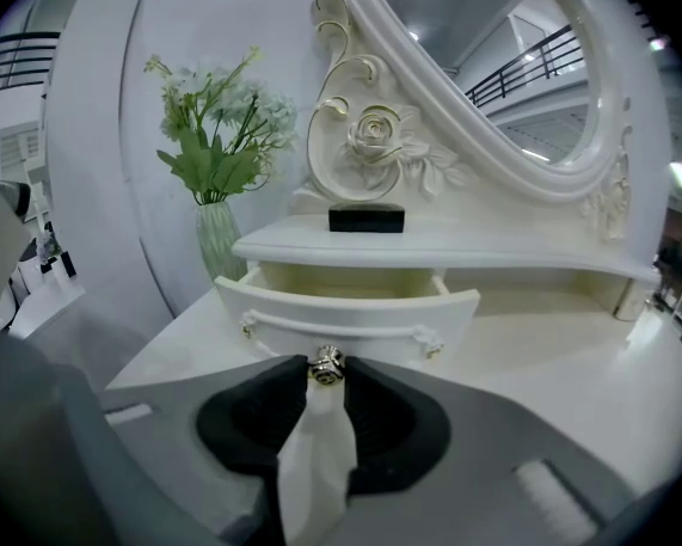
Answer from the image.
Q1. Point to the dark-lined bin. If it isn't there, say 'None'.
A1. None

Q2. At which pixel can you see any drawer, and how far away, in cm? If it isn't there, say 'None'.
A2. (351, 314), 10.3 cm

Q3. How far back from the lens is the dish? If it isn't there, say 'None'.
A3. None

Q4. Any idea how far the surface at (241, 148) is from the raised shelf seen at (446, 247)? If it isn't there, say 'None'.
A4. 23.0 cm

Q5. Check whether the camera can see a small black box. (Y/N)
A5. Y

